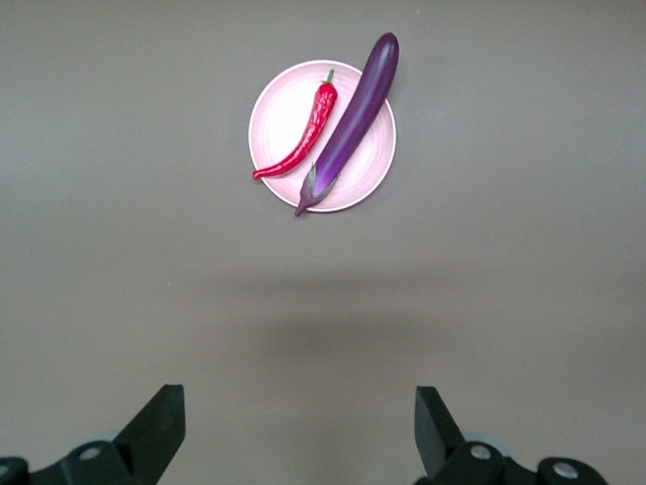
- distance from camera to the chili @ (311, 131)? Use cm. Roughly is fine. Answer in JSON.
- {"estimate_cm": 52}
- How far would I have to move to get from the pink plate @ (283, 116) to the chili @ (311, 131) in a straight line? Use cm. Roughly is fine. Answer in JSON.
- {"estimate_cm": 5}
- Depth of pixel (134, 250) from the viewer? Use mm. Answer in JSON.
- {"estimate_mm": 574}
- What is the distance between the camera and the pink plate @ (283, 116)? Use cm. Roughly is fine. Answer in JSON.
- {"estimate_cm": 54}
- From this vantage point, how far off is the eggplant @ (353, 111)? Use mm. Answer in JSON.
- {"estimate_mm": 489}
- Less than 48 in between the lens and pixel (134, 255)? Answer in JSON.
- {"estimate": true}
